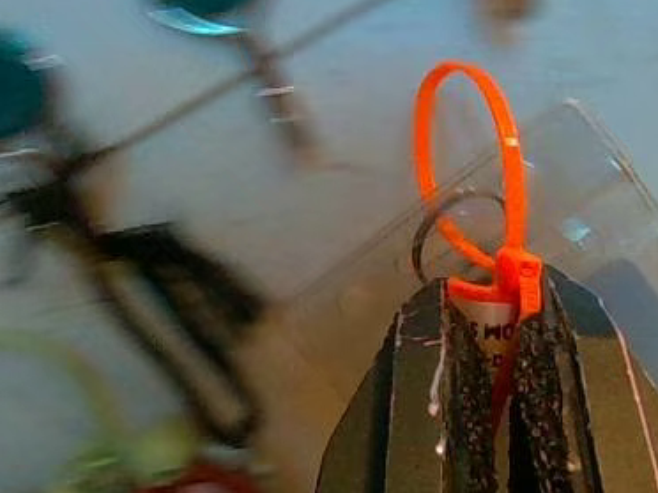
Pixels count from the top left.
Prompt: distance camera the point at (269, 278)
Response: 13.4 centimetres

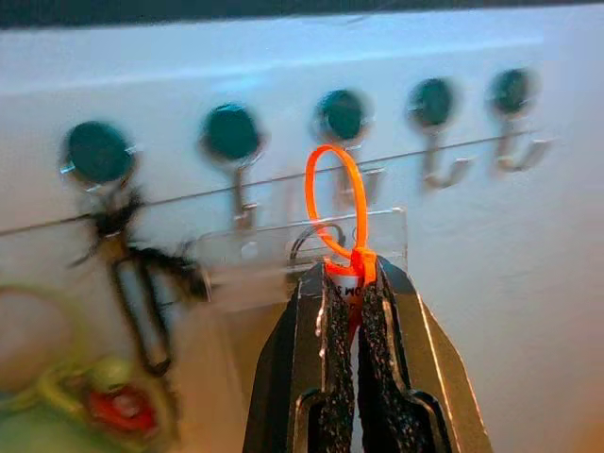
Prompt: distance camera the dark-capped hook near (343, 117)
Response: 15.5 centimetres

